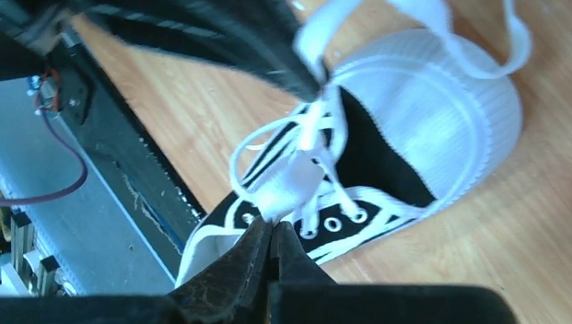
In this picture, how far from the camera is the spot at pixel <514, 165>? Report lengths in cm. Return JSON.
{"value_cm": 19.2}
Camera-to-spot at pixel <529, 19> range? Report lengths in cm. Return JSON.
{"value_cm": 17.0}
what's the real distance the spot at pixel <327, 61> to the spot at pixel <415, 55>
Report lengths in cm. Return JSON.
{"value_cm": 7.8}
Does the camera see the spot at pixel <277, 163> from a shorter distance than the spot at pixel <17, 110>? Return JSON.
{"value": true}
Compute the depth of the spot at pixel <327, 61> in camera coordinates. Report lengths in cm. Return JSON.
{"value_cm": 23.9}
